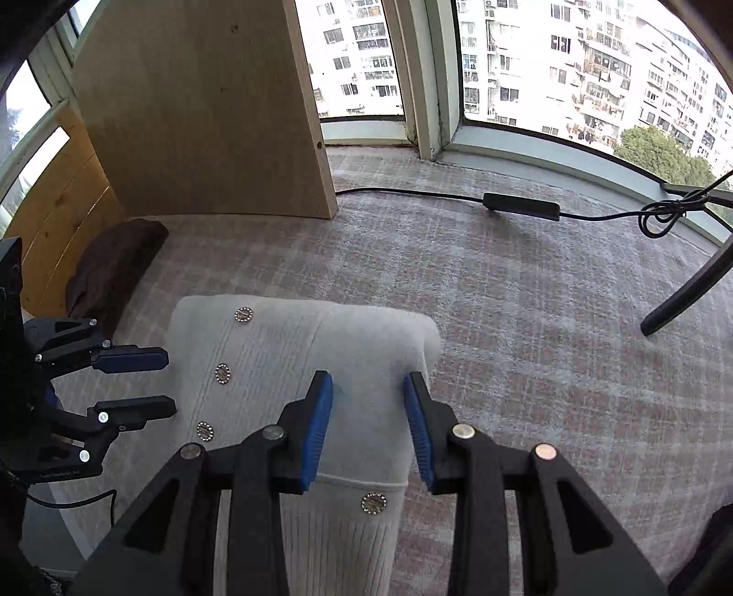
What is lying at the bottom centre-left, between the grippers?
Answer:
It is a folded knitted garment with decorative buttons.
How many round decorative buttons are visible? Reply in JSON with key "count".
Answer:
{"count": 4}
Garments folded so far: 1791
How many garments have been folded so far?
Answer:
So far, 1791 garments have been folded.
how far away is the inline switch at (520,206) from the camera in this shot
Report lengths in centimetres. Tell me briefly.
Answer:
19.9 cm.
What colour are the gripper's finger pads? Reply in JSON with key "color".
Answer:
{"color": "blue"}
